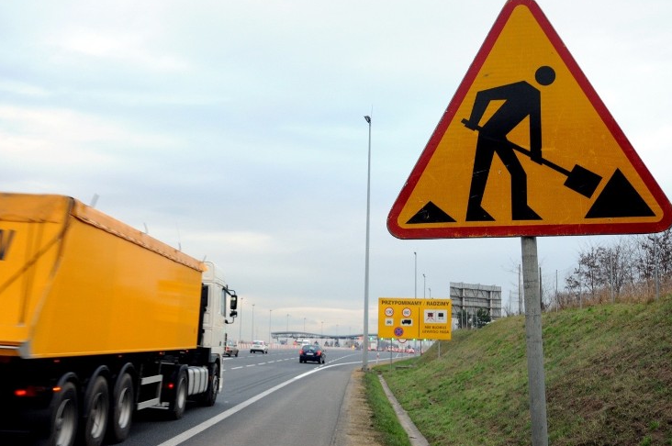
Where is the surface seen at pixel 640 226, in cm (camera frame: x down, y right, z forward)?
(2, 147, 336)

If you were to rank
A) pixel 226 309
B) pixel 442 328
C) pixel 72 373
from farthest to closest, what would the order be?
pixel 442 328 → pixel 226 309 → pixel 72 373

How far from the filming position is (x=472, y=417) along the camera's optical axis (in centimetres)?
1328

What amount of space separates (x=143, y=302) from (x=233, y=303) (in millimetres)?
7701

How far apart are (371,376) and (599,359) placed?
23519mm

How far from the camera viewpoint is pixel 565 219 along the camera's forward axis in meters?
3.40

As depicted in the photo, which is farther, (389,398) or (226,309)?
(389,398)

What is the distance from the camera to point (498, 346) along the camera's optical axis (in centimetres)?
2261

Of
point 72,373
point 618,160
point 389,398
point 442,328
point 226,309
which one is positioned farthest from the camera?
point 442,328

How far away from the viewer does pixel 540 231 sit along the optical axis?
3417mm

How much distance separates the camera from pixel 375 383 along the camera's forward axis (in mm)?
29379

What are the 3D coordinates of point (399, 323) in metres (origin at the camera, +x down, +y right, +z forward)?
(5.89, 3.74, 40.53)

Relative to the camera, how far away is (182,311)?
45.4 ft

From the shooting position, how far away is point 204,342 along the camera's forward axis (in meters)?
16.5

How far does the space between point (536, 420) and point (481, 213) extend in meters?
1.03

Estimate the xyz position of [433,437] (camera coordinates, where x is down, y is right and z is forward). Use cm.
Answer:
(406, 185, 1313)

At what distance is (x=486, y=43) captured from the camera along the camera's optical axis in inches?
144

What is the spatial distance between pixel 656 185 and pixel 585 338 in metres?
11.5

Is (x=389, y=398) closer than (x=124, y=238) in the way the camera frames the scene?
No

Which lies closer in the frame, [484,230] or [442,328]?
[484,230]

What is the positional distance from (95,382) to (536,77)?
26.3 feet

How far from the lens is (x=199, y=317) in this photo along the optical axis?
53.9 feet

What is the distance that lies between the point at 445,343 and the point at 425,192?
42.7m
